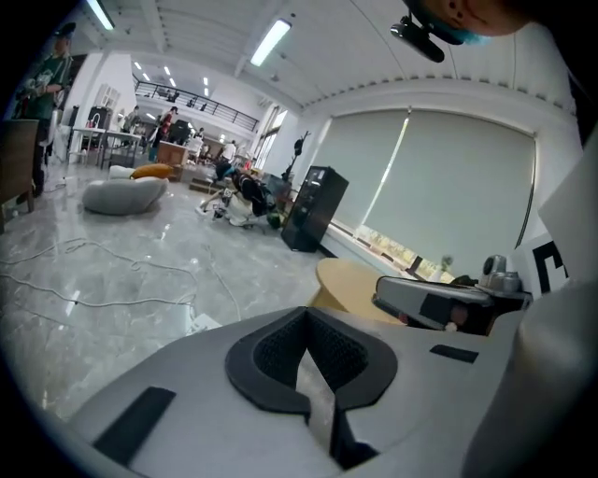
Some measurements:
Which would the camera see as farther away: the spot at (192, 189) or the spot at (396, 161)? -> The spot at (192, 189)
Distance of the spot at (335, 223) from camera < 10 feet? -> Yes
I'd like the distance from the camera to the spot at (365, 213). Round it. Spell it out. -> Six feet
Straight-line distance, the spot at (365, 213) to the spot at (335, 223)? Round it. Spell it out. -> Two feet
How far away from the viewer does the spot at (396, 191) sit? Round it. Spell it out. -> Five feet
